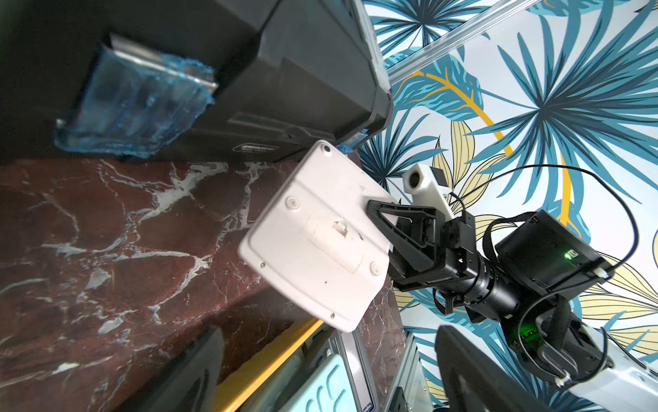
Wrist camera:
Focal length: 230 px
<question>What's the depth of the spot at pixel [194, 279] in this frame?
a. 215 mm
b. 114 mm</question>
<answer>a</answer>
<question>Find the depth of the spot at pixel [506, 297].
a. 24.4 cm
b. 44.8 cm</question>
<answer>a</answer>
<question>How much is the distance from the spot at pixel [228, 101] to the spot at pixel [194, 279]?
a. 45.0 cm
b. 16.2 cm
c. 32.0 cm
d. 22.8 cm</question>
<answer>b</answer>
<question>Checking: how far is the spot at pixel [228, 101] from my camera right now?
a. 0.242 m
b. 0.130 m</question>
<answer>b</answer>
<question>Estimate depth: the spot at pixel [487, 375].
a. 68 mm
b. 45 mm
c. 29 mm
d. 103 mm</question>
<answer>a</answer>
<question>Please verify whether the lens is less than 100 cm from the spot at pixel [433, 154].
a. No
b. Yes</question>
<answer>b</answer>
